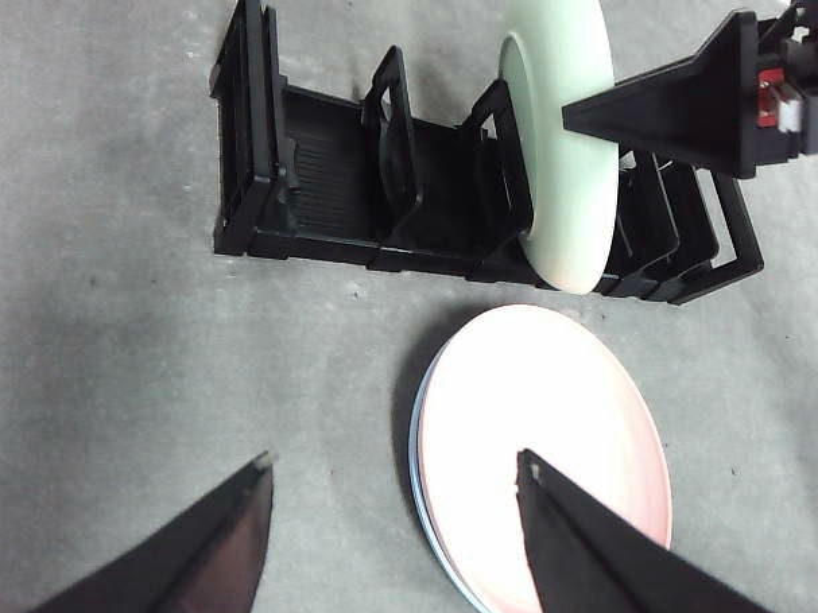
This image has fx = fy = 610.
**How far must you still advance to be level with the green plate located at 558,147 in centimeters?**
21.4 cm

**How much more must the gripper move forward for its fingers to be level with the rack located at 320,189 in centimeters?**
29.0 cm

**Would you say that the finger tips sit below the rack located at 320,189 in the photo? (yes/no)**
Yes

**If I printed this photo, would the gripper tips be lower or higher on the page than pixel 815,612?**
Higher

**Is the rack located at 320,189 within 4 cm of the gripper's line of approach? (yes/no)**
No

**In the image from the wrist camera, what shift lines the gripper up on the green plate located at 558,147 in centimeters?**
8.0 cm right; 4.6 cm up

